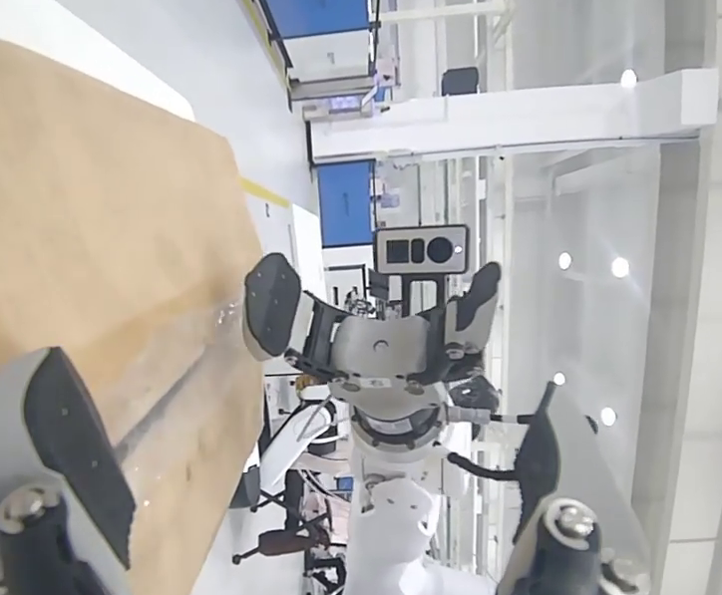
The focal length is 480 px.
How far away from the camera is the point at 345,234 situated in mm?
6368

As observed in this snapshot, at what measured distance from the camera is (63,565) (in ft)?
0.200

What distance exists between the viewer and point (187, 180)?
10.18 inches

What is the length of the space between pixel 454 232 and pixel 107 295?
24.0 cm

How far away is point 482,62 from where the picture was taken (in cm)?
588.3

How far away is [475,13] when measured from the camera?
5.660 metres

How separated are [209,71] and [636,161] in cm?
428.7

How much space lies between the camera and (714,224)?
437.3cm

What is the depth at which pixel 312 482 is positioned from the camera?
291.7 centimetres

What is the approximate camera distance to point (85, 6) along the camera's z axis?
1.640 m

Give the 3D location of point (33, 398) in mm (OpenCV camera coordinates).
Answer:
(-61, 18, 81)

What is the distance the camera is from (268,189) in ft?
13.864

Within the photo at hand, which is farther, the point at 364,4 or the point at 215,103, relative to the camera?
the point at 364,4

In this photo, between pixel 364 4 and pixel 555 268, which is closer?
pixel 364 4

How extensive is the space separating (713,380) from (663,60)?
2900 mm

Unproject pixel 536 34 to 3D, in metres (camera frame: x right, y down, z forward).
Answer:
(1.857, -2.816, 5.633)

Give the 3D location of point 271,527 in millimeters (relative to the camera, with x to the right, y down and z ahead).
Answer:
(-624, 1646, 3191)

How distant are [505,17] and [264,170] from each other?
3437mm

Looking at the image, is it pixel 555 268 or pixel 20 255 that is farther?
pixel 555 268

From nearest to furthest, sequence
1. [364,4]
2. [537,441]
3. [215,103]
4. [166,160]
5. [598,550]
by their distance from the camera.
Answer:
1. [598,550]
2. [537,441]
3. [166,160]
4. [215,103]
5. [364,4]

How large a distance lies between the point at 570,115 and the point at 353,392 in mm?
5451

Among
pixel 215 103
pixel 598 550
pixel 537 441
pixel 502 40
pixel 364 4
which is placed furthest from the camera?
pixel 502 40

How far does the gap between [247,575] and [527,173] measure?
5.384 m
